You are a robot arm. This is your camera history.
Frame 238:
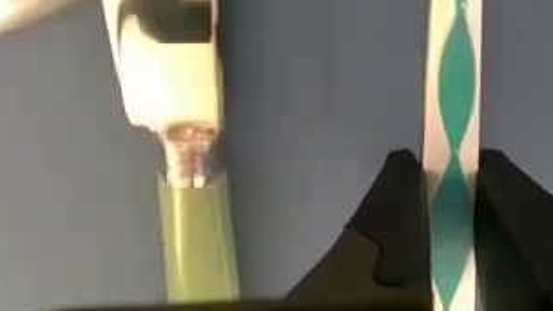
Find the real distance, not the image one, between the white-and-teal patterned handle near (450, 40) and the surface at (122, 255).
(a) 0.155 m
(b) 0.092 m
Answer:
b
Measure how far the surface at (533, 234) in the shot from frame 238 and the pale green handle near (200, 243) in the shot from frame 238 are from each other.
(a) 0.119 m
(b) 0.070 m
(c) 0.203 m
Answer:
b
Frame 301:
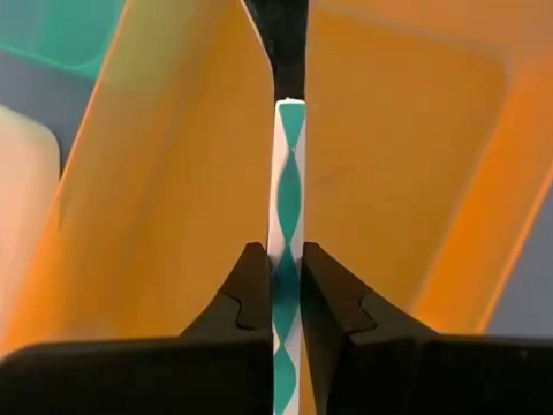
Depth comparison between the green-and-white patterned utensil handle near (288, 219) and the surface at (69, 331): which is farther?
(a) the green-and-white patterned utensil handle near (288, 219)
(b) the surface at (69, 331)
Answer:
b
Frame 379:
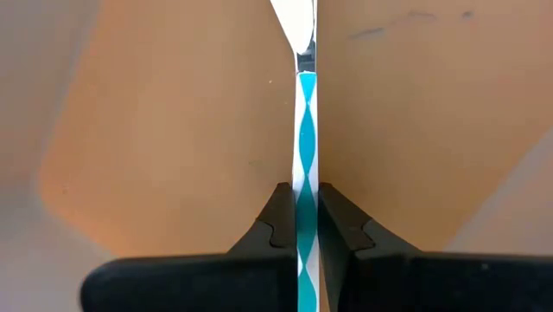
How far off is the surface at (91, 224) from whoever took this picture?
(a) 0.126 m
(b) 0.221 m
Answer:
a
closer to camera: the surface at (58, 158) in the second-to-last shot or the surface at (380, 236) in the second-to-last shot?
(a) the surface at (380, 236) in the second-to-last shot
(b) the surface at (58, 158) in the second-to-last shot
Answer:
a
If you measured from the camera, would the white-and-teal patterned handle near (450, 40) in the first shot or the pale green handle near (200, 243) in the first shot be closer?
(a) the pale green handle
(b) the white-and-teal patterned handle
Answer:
b
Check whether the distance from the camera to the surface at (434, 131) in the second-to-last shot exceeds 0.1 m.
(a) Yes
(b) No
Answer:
a
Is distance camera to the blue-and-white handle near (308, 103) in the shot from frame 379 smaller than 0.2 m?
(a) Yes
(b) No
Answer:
a
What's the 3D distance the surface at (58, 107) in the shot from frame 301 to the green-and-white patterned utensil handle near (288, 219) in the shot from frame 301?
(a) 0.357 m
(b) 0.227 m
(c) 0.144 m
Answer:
b
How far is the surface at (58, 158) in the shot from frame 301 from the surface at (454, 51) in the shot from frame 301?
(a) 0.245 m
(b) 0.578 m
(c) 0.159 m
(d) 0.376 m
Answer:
a
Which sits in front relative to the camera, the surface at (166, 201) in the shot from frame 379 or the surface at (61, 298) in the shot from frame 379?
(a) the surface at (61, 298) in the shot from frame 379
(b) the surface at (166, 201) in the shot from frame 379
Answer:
b
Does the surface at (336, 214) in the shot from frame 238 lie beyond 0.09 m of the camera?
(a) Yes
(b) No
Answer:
a
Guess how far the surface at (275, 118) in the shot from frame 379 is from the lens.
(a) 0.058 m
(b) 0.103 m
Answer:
b
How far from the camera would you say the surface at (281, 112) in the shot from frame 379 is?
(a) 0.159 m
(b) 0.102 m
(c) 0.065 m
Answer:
b
